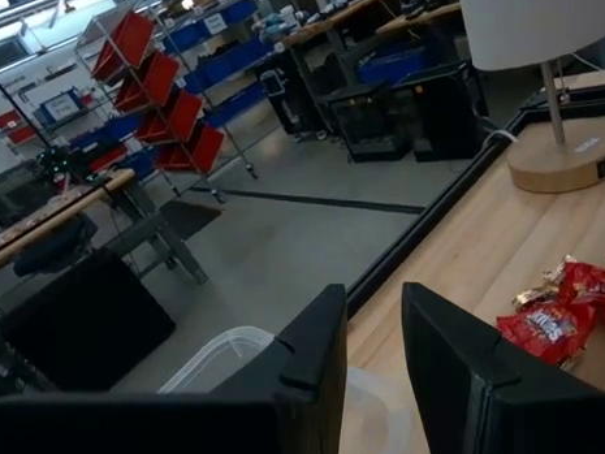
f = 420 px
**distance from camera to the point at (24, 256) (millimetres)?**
~3007 mm

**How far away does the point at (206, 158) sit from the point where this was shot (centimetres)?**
~371.9 cm

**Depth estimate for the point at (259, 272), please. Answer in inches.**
~101.5 in

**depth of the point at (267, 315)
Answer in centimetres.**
~215.9 cm

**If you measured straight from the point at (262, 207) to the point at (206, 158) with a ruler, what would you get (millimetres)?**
~721 mm

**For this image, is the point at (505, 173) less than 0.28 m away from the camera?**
no

